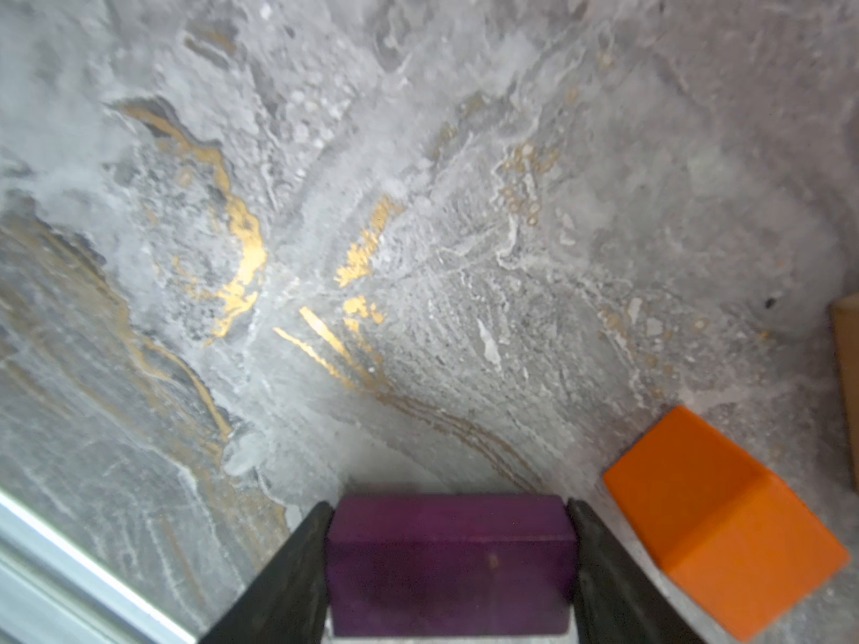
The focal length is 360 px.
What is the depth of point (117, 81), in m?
0.078
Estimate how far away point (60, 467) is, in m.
0.097
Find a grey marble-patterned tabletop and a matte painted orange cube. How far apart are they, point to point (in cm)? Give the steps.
Grey marble-patterned tabletop: at (461, 167), depth ≈ 8.3 cm
Matte painted orange cube: at (712, 518), depth ≈ 7.4 cm
Offset in the image plane ≈ 8.8 cm
Depth offset = 8.3 − 7.4 = 0.9 cm
Distance = √(offset in the image plane² + depth offset²) = √(8.8² + 0.9²) = 8.8 cm
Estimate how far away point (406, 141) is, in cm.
8.2
